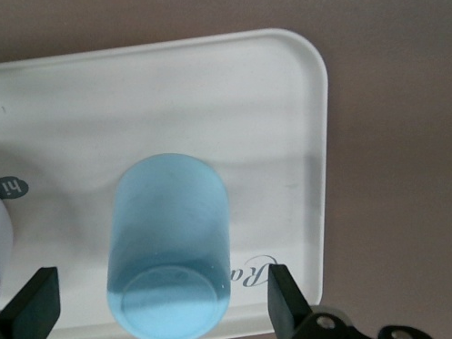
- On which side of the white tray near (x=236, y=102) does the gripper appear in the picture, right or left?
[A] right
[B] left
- B
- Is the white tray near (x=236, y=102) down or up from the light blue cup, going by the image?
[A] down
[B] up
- B
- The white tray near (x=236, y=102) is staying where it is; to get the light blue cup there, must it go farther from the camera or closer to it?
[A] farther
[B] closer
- A
